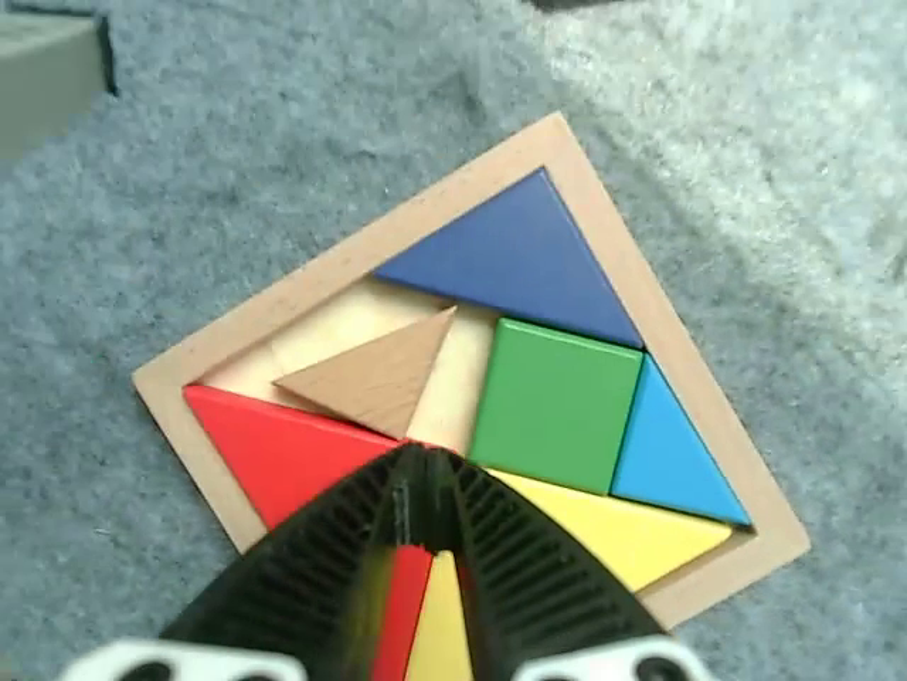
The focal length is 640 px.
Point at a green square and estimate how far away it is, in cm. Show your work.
Position in the image: (556, 403)
Opposite edges: (537, 478), (572, 333)
Span in pixels = √((572 - 537)² + (478 - 333)²) = 149 px
Actual span ≈ 3.5 cm
Distance = focal length × actual span / span in pixels = 640 × 3.5 / 149 = 15.0 cm
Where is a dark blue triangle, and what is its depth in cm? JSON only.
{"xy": [515, 256], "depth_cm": 15.0}
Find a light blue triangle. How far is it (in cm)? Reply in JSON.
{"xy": [666, 467], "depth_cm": 15.1}
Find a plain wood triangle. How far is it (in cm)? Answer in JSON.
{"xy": [370, 383], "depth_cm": 15.8}
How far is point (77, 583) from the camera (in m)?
0.168
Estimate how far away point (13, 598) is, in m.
0.169
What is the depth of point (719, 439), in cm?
15.2
